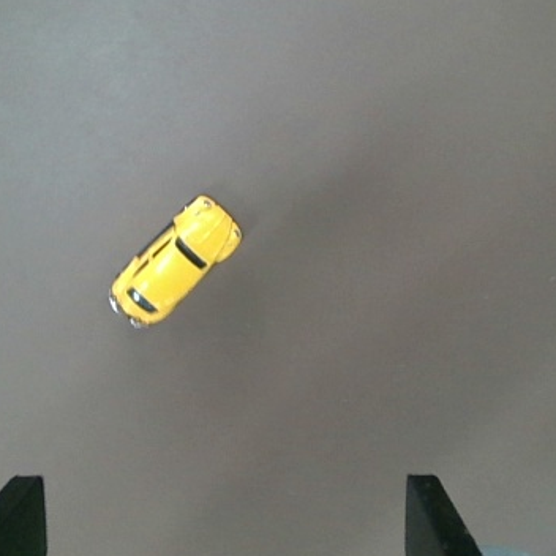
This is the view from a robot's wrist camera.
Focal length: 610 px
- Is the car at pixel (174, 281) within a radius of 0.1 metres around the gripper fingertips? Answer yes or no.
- No.
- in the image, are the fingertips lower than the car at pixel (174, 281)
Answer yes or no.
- Yes.
